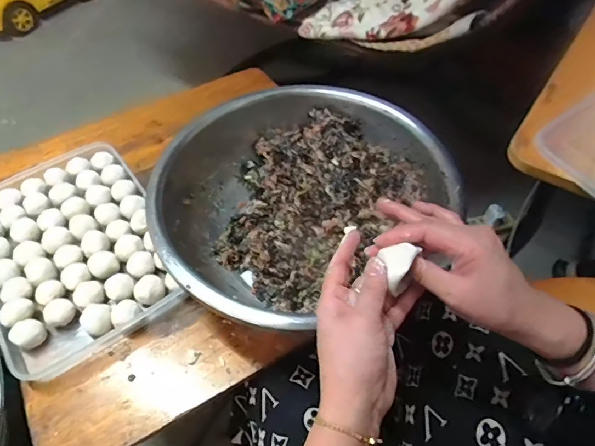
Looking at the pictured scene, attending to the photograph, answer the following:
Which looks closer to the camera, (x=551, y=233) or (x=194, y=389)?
(x=194, y=389)

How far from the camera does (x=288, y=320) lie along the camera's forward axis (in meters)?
0.430

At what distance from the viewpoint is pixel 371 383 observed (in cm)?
31.1

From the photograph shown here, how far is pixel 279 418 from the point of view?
0.504 m

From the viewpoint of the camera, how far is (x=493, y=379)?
0.518 meters

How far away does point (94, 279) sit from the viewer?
22.91 inches

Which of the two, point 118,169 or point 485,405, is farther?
point 118,169

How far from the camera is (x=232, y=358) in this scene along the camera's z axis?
540mm

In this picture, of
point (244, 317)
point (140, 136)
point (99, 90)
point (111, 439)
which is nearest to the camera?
point (244, 317)

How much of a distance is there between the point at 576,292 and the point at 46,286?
2.284 ft

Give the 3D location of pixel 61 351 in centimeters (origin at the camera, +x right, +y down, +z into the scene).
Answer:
(-30.5, 16.6, 53.5)

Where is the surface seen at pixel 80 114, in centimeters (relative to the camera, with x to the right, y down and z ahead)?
(-93.4, -46.6, 179.5)

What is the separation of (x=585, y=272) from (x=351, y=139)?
26.31 inches

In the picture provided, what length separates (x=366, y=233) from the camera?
53.6 cm

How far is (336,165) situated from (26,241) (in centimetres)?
47.0

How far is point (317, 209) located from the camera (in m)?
0.572

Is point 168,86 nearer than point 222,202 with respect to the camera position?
No

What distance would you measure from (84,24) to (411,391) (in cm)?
225.0

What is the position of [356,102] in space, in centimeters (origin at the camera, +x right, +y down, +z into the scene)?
(8.7, -18.0, 64.3)

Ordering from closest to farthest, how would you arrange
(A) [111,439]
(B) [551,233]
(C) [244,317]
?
(C) [244,317], (A) [111,439], (B) [551,233]

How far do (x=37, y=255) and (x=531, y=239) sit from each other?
1217 millimetres

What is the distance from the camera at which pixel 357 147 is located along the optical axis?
1.999 feet

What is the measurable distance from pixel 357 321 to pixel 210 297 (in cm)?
18.8
